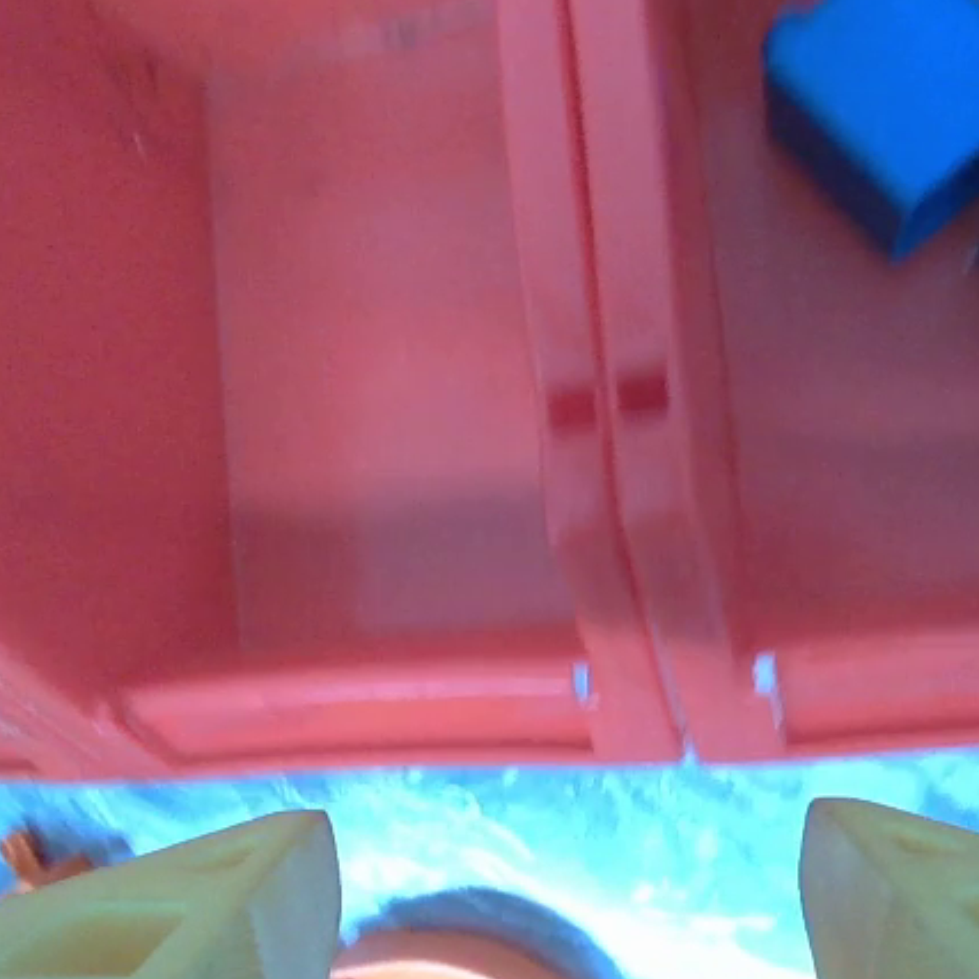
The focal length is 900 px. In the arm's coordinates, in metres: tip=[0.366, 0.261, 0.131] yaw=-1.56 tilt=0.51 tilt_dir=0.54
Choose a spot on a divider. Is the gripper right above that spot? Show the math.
Divider: pixel (592, 395)
Going straight down, the gripper lands at: (665, 717)
Error right in the picture ≈ -0.005 m
Error up in the picture ≈ 0.051 m
Picture right, in the arm's axes = (cos(yaw), sin(yaw)) = (cos(-1.56), sin(-1.56)) = (0.011, -1.000)
Picture up, in the arm's axes = (-sin(yaw), cos(yaw)) = (1.000, 0.011)
Move = error right × picture right + error up × picture up = -0.005 × (0.011, -1.000) + 0.051 × (1.000, 0.011) = (0.051, 0.006) m
Target = tip + move = (0.366, 0.261) + (0.051, 0.006) = (0.417, 0.267) m
Distance to move = √(0.051² + 0.006²) = 0.051 m
Lined up (within 0.02 m)? 0.051 ≥ 0.02, so no
